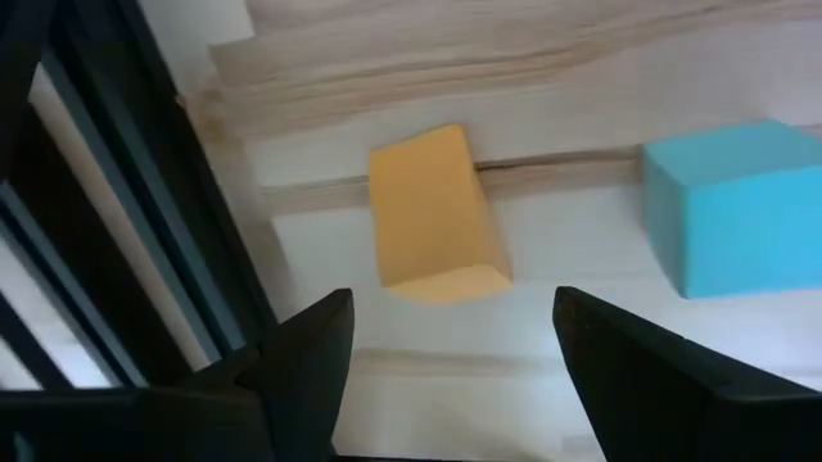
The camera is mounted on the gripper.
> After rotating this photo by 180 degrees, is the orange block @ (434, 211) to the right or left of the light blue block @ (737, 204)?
right
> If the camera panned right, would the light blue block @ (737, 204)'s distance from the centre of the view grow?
no
